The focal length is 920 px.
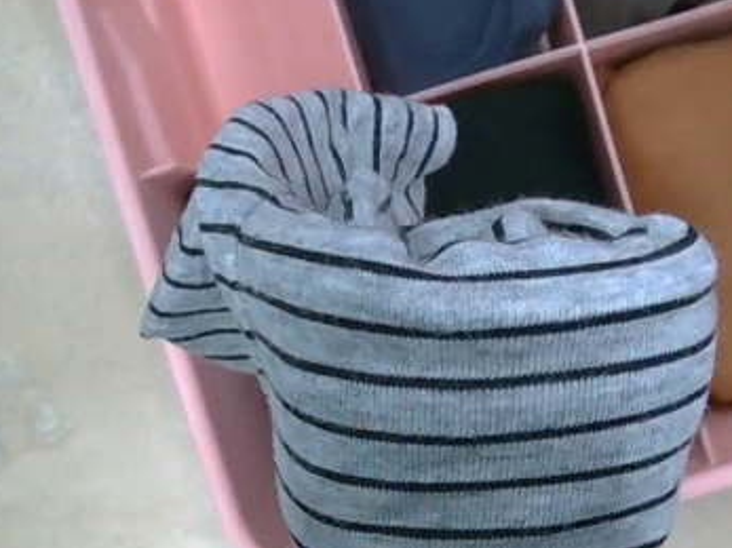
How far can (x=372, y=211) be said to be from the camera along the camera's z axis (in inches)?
4.83

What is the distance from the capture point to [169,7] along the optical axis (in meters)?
0.317

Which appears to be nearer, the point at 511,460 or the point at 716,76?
the point at 511,460

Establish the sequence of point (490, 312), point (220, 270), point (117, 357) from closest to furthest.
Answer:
1. point (490, 312)
2. point (220, 270)
3. point (117, 357)

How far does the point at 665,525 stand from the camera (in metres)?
0.102

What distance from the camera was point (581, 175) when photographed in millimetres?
247

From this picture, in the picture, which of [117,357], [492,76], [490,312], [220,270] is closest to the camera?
[490,312]

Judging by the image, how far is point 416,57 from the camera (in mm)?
254

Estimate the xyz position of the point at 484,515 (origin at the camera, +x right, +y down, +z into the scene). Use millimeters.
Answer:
(12, 25, 93)

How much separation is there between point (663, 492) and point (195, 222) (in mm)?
71

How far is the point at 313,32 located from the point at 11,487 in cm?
18.9

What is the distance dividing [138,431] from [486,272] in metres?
0.260

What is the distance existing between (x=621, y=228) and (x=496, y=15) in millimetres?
167

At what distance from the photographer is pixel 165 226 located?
244mm

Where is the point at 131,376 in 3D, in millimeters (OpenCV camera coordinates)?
(-79, 36, 328)

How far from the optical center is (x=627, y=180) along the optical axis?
24.9 cm

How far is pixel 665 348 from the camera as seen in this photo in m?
0.091

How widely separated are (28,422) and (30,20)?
138mm

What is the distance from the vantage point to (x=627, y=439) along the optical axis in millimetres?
92

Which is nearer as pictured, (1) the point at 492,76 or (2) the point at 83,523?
(1) the point at 492,76

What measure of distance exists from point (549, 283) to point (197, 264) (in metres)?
0.058

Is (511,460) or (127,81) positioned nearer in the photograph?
(511,460)

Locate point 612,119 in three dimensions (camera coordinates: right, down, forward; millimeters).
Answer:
(68, -43, 249)
